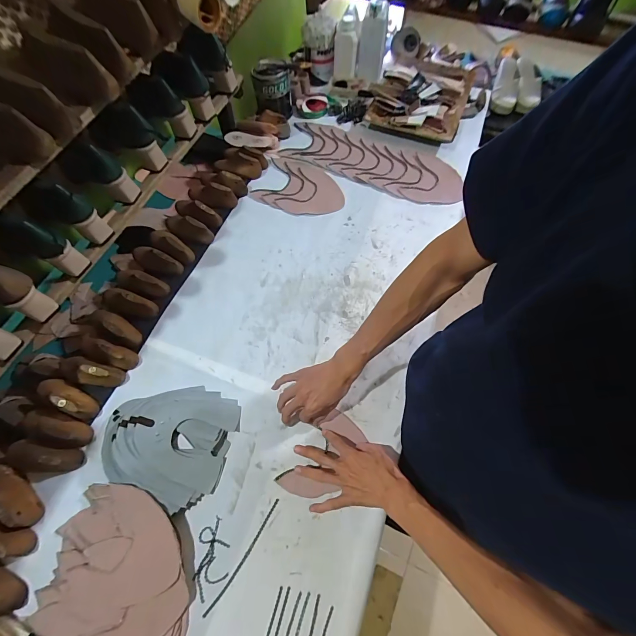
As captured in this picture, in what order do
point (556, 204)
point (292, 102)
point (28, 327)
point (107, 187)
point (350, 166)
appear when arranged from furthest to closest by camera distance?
point (292, 102) > point (350, 166) > point (107, 187) > point (28, 327) > point (556, 204)

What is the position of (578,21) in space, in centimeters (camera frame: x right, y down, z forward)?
(81.9, -93.3, 97.8)

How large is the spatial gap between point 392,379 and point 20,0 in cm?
115.0

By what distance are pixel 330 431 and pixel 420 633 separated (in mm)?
1173

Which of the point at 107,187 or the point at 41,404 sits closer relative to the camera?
the point at 41,404

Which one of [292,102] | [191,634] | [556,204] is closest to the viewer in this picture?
[556,204]

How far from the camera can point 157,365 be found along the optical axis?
0.655m

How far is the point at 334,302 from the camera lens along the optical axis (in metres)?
0.721

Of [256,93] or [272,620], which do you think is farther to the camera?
[256,93]

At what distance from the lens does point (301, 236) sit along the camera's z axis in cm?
78.9

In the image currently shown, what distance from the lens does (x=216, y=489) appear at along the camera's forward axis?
0.566 m

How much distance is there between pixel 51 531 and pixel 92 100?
0.780 meters

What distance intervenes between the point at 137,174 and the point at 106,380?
0.807m

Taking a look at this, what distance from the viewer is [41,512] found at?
55.0 cm

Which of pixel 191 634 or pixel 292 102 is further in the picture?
pixel 292 102

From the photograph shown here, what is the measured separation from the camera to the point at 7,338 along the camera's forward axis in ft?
1.787

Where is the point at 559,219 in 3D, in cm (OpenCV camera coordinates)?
(17.7, -7.2, 22.9)

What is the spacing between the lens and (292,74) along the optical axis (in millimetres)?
969

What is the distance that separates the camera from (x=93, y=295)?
897mm

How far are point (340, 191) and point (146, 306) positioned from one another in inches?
22.48

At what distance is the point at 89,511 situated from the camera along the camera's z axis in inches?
21.38

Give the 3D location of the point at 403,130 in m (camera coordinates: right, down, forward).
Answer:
(0.247, -0.542, 0.899)

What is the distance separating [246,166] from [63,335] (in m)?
0.672
